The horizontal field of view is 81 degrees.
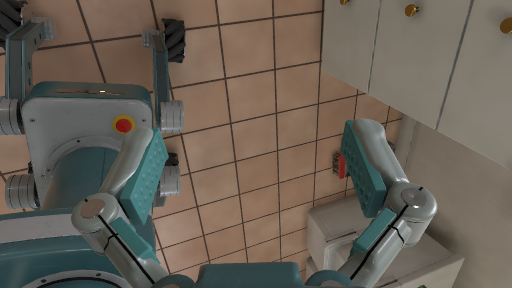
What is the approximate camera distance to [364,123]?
0.359ft

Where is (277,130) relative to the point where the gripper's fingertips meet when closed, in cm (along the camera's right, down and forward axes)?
(10.2, -6.1, 130.4)

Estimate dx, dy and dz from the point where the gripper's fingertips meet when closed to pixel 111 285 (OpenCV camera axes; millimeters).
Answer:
(-192, 192, 284)

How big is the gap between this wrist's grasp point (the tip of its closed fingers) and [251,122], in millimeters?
1236

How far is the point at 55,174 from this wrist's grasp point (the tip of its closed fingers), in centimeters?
64.7

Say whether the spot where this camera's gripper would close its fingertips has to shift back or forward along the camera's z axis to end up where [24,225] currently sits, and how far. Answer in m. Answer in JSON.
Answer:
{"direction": "forward", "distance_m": 0.258}

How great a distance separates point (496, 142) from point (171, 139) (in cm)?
105.8

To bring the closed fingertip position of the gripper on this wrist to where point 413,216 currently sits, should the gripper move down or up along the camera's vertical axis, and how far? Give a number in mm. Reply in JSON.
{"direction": "down", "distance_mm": 22}

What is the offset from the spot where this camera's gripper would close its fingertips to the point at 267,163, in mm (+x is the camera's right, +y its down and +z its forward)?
(58, 99, 1377)

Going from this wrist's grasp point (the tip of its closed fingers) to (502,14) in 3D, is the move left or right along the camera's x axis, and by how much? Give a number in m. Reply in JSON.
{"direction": "right", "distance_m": 0.465}

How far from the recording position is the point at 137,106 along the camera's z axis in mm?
687

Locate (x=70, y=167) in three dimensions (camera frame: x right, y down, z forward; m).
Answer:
(-0.372, 0.047, 0.608)

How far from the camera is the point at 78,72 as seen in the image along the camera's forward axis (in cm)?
102.2

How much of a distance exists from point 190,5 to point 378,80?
67.4cm

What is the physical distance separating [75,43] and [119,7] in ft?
0.606

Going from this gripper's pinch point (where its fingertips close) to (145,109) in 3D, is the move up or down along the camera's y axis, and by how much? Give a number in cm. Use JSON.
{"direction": "up", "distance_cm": 7.7}

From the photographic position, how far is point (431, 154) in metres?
1.554

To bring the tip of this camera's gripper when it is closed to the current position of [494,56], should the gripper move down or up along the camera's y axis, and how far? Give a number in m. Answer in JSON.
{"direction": "up", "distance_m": 0.171}

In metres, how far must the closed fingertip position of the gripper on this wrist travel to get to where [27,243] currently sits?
0.377

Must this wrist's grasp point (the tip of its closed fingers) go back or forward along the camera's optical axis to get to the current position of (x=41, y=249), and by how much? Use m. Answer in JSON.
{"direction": "forward", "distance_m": 0.235}
